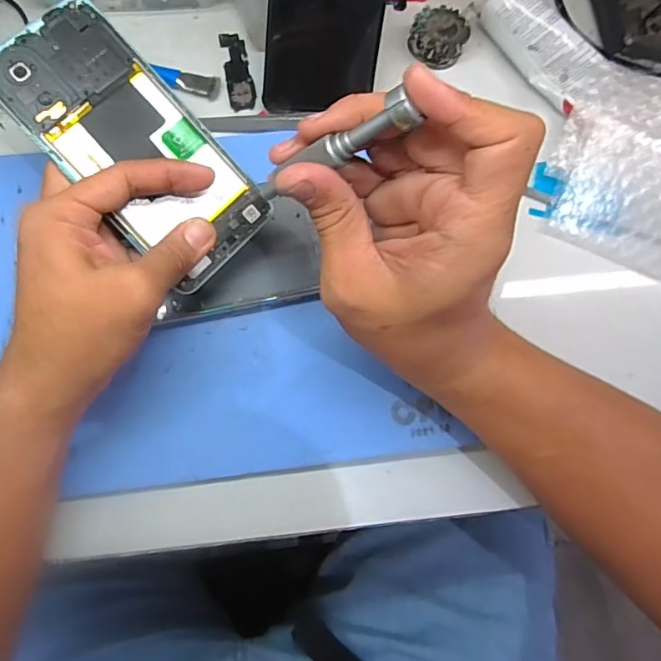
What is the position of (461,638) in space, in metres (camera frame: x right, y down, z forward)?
(0.091, 0.231, 0.480)

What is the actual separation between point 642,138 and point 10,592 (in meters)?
0.458

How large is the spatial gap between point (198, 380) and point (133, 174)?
0.429 ft

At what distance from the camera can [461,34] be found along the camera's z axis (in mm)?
389

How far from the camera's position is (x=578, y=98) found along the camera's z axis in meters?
0.396

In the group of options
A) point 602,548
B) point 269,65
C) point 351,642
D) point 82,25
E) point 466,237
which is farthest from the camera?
point 351,642

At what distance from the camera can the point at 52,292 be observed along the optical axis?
218mm

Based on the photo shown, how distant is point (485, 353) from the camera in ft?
0.882

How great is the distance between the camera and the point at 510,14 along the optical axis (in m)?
0.388

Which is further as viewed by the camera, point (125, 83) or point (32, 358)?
point (125, 83)

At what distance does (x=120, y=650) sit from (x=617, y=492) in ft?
1.299

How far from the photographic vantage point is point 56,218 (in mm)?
223

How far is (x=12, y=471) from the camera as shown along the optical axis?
22.8cm

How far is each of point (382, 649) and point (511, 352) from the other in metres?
0.317

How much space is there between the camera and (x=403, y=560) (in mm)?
522

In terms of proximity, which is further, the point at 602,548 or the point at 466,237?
the point at 602,548

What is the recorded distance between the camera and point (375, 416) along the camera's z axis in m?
0.332

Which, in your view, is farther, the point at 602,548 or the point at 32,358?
the point at 602,548

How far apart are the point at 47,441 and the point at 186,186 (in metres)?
0.140

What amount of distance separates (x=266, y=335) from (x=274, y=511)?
0.100 meters

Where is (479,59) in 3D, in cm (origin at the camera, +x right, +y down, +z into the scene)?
(11.1, -21.3, 41.3)

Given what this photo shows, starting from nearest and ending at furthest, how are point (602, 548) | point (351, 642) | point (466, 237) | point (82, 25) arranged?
point (466, 237), point (82, 25), point (602, 548), point (351, 642)

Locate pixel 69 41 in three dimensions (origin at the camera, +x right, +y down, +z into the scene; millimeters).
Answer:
(-140, -156, 246)
